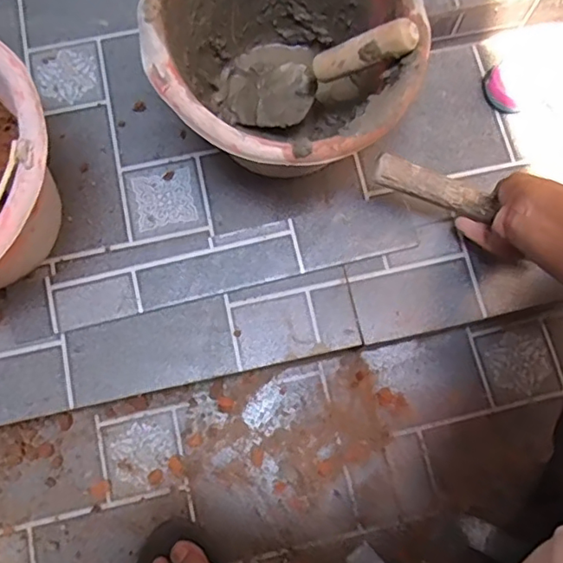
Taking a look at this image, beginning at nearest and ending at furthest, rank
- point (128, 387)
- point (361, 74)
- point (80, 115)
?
point (361, 74) < point (128, 387) < point (80, 115)

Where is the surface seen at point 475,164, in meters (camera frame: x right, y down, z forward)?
(0.254, -0.154, 0.732)

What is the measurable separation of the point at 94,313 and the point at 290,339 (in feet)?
0.770

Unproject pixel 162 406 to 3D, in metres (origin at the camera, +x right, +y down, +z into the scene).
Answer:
(-0.155, 0.162, 0.740)

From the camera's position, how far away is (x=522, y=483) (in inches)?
29.39

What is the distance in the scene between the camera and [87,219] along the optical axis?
2.323 feet

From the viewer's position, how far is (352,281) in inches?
27.20

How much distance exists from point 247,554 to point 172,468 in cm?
13.8

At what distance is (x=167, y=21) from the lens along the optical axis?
567 mm

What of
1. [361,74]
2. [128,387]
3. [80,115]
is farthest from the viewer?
[80,115]

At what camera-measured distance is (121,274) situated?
68.1 centimetres

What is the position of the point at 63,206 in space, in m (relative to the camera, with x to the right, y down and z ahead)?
(-0.274, -0.094, 0.706)

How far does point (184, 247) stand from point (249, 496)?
12.61 inches

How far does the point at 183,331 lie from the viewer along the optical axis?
678 mm

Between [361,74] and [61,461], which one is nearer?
[361,74]

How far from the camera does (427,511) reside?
2.340ft

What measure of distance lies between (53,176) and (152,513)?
1.447 feet

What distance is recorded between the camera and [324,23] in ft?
2.259

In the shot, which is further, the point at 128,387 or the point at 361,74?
the point at 128,387

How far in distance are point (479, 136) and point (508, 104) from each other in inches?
2.12

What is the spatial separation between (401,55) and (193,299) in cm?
35.8

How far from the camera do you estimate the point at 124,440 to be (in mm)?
731

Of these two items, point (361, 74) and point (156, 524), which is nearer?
point (361, 74)
